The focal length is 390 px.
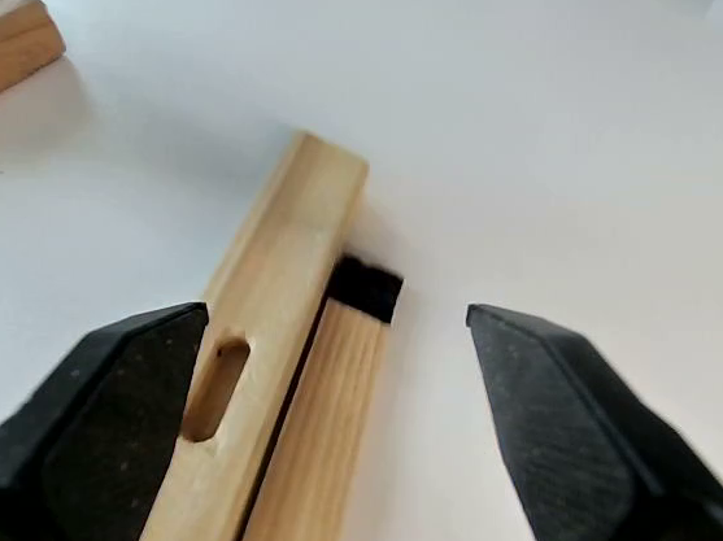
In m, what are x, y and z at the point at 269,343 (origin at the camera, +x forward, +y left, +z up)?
(0.115, 0.027, -0.022)

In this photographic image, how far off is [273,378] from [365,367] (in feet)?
0.104

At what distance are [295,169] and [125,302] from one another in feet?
0.250

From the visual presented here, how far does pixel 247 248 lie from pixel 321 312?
0.032 m

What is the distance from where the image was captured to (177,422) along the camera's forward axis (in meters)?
0.082

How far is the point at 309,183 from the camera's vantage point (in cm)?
14.9

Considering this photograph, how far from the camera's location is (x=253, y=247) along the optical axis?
0.130 metres

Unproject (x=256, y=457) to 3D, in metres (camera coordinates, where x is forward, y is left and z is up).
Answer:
(0.101, 0.028, -0.049)

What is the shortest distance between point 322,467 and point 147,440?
5.5 cm

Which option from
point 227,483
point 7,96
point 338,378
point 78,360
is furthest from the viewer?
point 7,96

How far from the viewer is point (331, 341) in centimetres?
12.9

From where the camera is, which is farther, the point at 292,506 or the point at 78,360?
the point at 292,506

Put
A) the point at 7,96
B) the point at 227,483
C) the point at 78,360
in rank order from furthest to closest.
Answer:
1. the point at 7,96
2. the point at 227,483
3. the point at 78,360

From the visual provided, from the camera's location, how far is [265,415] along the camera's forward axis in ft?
0.343

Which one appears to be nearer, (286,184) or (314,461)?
(314,461)

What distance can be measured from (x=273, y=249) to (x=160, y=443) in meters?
0.070

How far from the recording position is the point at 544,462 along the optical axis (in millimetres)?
66

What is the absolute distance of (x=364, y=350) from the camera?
5.12 inches

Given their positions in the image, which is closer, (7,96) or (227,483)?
(227,483)

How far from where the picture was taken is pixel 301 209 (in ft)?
0.465

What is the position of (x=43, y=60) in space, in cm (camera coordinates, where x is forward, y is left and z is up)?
(17.0, 13.7, 9.0)

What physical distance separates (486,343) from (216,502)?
0.246 feet

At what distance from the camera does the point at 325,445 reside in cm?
11.3
